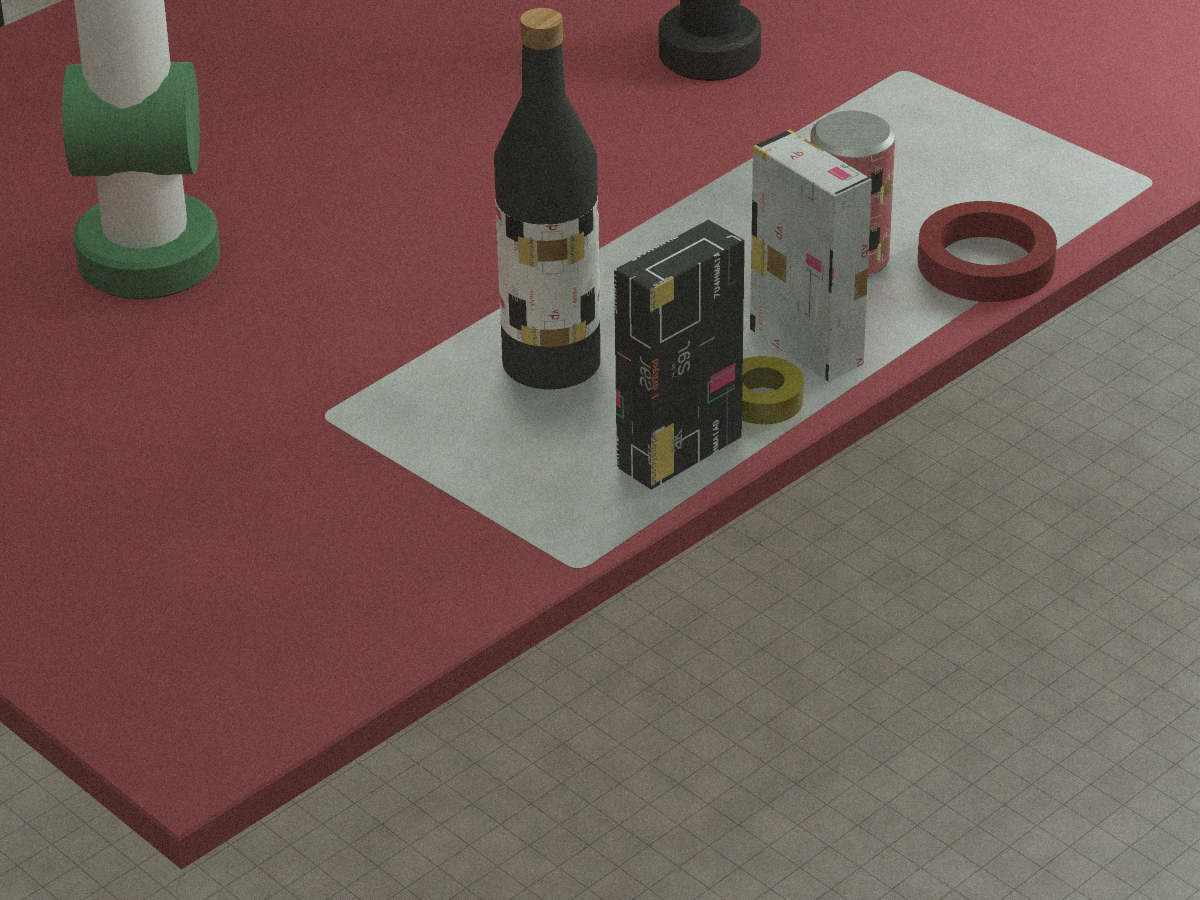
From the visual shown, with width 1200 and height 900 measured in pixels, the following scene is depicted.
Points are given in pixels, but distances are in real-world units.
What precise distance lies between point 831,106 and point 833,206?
1.429 ft

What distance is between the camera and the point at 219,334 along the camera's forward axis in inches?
98.48

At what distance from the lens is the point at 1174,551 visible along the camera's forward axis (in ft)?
12.104

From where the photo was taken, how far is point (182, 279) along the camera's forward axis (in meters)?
2.538

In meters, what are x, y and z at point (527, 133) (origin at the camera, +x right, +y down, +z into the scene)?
(-0.053, -0.229, 2.316)

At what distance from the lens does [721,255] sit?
89.18 inches

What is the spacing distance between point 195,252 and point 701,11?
1.715 feet

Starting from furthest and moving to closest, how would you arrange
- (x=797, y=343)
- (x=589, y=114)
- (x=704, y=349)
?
(x=589, y=114) > (x=797, y=343) > (x=704, y=349)

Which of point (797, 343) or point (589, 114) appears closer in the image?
point (797, 343)

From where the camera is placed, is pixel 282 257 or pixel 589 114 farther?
pixel 589 114

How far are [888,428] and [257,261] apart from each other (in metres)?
1.451

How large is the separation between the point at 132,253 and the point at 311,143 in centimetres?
25.3

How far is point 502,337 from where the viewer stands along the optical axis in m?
2.440

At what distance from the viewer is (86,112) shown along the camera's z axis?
8.069ft

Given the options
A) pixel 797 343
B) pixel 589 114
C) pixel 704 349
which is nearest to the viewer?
pixel 704 349

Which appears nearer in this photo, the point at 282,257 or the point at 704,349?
the point at 704,349

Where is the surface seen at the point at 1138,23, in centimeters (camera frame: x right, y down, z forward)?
(48.3, -38.2, 286.5)

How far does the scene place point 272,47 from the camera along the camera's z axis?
9.361ft

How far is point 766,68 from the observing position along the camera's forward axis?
9.224ft

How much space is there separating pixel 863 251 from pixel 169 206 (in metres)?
0.556

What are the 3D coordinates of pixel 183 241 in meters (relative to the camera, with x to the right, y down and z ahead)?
(-0.332, -0.166, 2.543)

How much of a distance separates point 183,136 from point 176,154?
17 millimetres

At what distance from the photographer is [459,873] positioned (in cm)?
329.1
